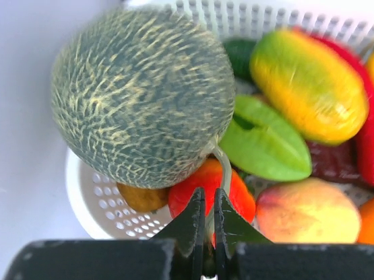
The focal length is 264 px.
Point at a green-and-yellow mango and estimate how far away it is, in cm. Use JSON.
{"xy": [309, 84], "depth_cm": 19.2}
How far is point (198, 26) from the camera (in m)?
0.152
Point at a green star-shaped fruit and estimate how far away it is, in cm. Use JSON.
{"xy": [265, 145], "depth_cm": 20.7}
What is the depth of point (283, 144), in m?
0.205
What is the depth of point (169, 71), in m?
0.136
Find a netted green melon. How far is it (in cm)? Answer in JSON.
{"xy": [144, 94], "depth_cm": 13.2}
